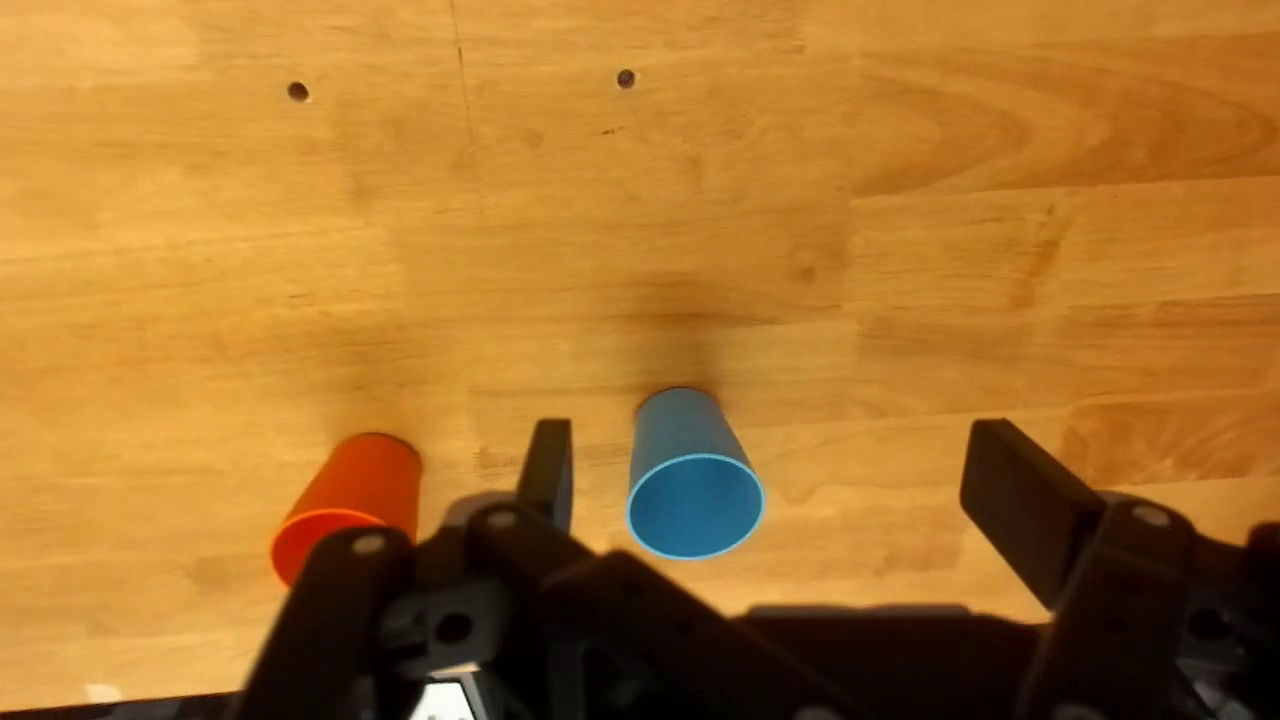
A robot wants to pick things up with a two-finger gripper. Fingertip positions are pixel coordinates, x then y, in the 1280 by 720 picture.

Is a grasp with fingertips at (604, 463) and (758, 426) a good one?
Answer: Yes

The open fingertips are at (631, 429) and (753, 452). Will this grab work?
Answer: Yes

